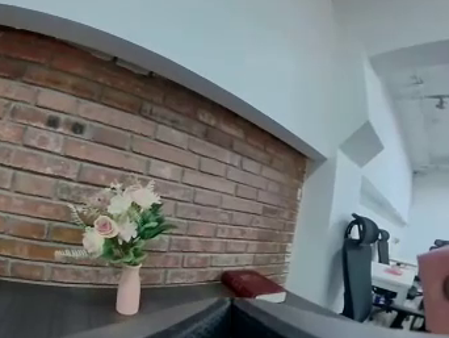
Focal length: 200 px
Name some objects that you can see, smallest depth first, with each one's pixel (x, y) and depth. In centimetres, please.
- flower bouquet: [117, 222]; 33.9 cm
- pink vase: [129, 284]; 42.7 cm
- dark red book: [243, 283]; 68.2 cm
- black office chair: [361, 233]; 88.6 cm
- white desk: [398, 280]; 110.2 cm
- black office chair: [384, 236]; 224.5 cm

